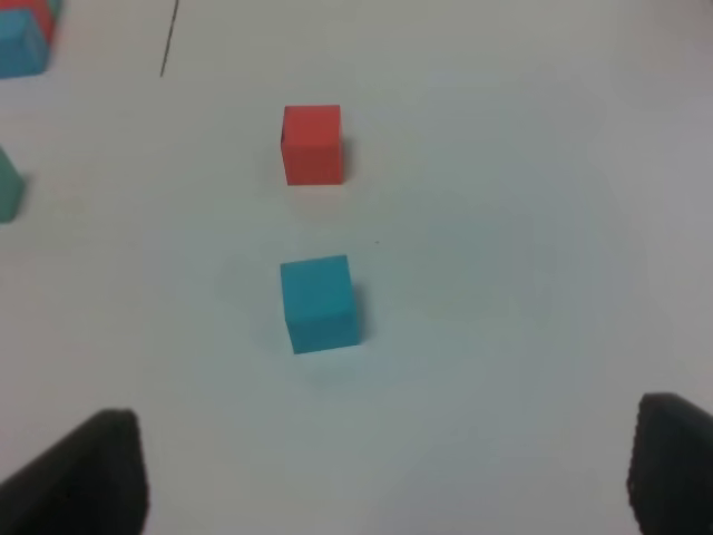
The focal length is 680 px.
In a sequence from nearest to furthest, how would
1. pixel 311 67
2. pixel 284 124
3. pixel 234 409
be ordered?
pixel 234 409 → pixel 284 124 → pixel 311 67

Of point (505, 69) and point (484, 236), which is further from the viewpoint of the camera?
point (505, 69)

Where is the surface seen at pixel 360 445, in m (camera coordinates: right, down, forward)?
(0.001, 0.095, 0.365)

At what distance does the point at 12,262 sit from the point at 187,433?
184mm

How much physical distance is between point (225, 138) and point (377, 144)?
0.116 m

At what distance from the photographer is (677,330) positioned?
39.9 cm

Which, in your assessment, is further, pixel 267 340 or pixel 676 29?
pixel 676 29

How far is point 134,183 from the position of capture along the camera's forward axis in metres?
0.495

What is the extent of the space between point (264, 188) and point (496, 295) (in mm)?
182

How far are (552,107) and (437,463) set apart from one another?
302 millimetres

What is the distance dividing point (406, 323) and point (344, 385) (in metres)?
0.055

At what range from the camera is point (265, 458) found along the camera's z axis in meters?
0.363

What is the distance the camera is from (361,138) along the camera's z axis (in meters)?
0.514

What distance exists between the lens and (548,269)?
43.1 centimetres

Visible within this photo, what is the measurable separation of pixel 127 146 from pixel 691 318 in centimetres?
40.8

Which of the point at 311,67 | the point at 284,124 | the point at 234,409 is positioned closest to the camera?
the point at 234,409

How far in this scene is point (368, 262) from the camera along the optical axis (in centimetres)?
44.1

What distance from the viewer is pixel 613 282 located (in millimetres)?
422

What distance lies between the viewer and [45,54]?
592 mm

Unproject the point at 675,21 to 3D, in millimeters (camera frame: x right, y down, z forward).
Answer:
(271, -211, 587)

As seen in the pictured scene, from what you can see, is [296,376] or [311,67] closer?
[296,376]

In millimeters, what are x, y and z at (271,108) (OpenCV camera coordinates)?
(-70, -127, 540)

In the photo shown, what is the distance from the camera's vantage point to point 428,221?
0.461m
